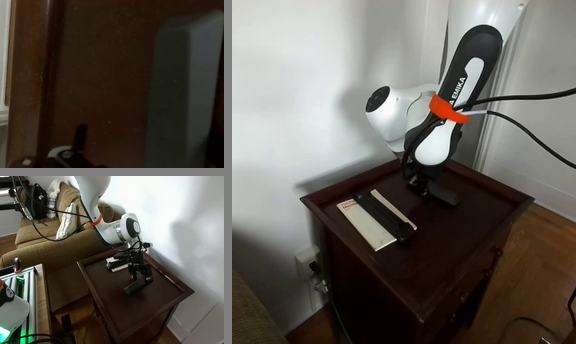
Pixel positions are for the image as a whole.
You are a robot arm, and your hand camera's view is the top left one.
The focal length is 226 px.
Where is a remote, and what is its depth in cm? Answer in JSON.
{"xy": [175, 99], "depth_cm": 14.4}
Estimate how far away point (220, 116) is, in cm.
16.0
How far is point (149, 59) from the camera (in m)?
0.186
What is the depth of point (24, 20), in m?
0.233
